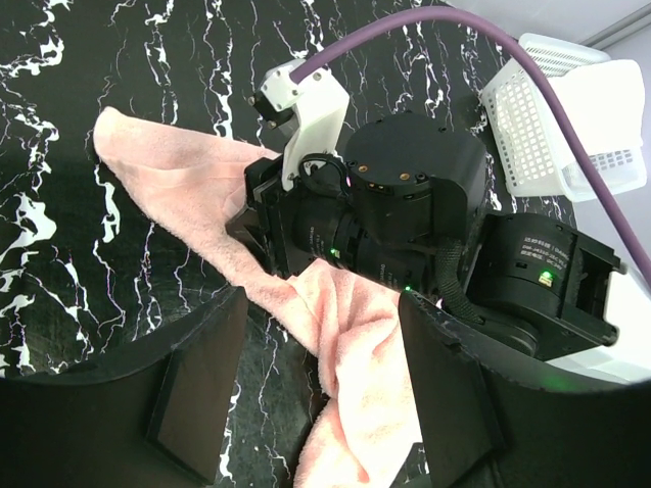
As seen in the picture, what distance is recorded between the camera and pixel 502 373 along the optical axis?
72mm

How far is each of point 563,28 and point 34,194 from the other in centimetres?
92.6

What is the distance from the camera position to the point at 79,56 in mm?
349

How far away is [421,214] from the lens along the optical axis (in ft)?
0.678

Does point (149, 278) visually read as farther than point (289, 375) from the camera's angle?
No

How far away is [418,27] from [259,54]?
1.015 feet

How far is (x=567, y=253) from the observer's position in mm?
225

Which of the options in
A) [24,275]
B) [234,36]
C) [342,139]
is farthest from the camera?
[342,139]

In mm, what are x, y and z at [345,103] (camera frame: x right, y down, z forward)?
(13, -90, 257)

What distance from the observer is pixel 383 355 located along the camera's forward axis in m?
0.435

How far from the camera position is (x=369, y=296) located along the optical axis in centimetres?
44.3

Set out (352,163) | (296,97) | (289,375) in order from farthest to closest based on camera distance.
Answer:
(289,375) > (296,97) > (352,163)

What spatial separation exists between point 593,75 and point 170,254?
813 millimetres

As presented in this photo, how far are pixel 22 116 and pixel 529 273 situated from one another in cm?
38.7

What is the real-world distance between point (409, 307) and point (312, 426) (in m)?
0.310

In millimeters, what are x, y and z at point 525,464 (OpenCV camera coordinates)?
(31, 34, 61)

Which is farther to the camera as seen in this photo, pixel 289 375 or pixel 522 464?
pixel 289 375

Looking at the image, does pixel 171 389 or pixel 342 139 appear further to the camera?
pixel 342 139

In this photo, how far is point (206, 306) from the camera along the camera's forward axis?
11.8 cm

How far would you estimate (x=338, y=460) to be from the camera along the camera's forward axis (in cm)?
38.8

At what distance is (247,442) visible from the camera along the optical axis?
1.187 feet

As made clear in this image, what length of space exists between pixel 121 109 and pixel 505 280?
34.7 centimetres

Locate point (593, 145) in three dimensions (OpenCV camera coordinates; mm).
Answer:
(537, -198, 789)
